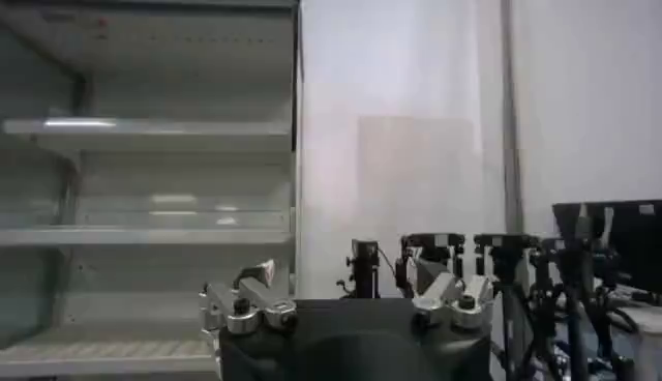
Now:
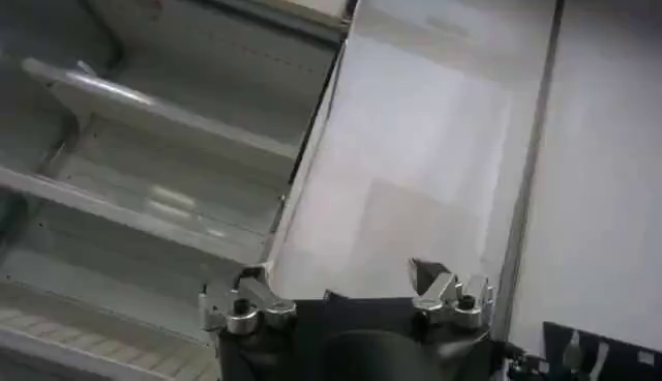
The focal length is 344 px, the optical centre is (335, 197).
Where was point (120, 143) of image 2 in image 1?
[118, 170]
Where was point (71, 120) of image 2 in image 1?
[66, 164]
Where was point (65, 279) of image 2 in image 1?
[122, 304]
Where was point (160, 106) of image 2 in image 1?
[141, 124]
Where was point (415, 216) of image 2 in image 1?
[411, 147]
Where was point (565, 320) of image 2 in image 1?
[572, 197]
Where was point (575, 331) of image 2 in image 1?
[582, 204]
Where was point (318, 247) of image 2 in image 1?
[331, 205]
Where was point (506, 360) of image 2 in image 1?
[525, 250]
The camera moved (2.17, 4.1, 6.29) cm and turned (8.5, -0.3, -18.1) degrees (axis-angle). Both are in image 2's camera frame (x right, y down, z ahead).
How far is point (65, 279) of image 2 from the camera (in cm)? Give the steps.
Same point in image 1: (122, 304)
Lens distortion: small
With the camera's turn undone = (122, 304) rotated by (-8.5, 0.3, 18.1) degrees = (84, 285)
Shift in x = 84 - 65 = 19 px
Pixels from centre = 84 - 335 = -251 px
Depth = (focal length × move right - pixels from centre × move ahead) / shift = (344 × 2.17 - (-251) × 6.29) / 19 = (746.48 - (-1578.79)) / 19 = 2325.27 / 19 = 122.4 cm
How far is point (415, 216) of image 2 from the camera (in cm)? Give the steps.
Same point in image 1: (411, 147)
Lens distortion: small
With the camera's turn undone = (411, 147) rotated by (-8.5, 0.3, 18.1) degrees = (416, 224)
Shift in y = 224 - 216 = 8 px, too small to triangulate
Depth by eye ≈ 165.7 cm
